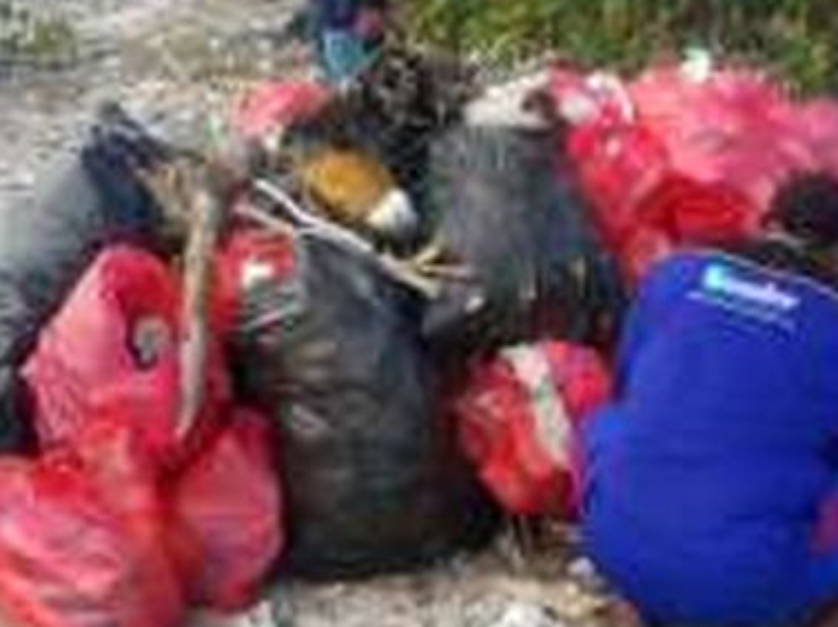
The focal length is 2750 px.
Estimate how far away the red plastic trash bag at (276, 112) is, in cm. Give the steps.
Endpoints: (239, 132), (324, 82)
True size ≈ 25.4 cm
Size in pixels = √((324 − 239)² + (132 − 82)²) = 99 px
Distance = focal length × true size ÷ size in pixels = 2750 × 25.4 ÷ 99 = 705.6 cm
